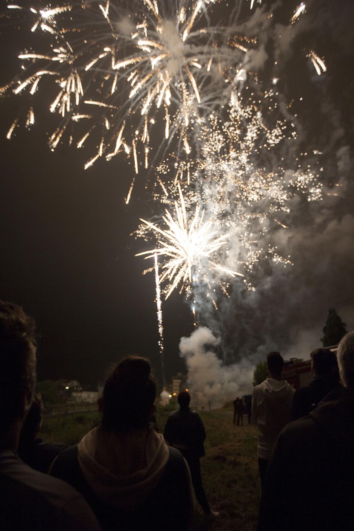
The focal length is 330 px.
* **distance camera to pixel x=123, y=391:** 151 centimetres
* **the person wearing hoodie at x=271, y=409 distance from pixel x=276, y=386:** 18 centimetres
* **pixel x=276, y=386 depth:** 273 centimetres
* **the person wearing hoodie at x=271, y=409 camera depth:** 267 centimetres
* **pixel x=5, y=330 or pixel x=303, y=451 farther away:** pixel x=303, y=451
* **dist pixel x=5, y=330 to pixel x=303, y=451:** 127 centimetres
